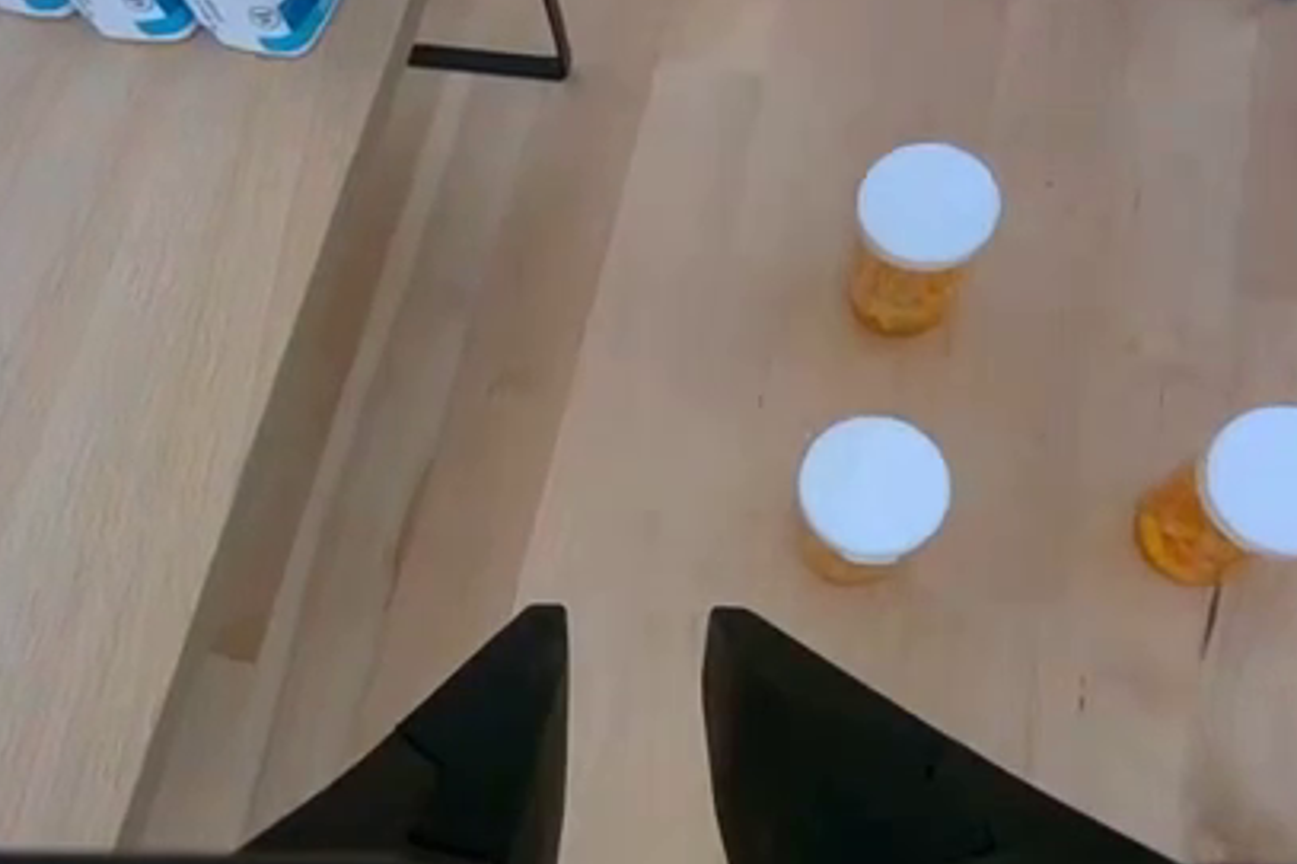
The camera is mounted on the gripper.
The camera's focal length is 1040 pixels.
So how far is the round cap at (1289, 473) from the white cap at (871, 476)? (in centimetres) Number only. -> 11.7
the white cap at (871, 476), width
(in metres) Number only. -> 0.044
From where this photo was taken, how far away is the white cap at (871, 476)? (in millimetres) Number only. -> 316
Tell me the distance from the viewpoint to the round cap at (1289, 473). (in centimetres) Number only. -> 29.6
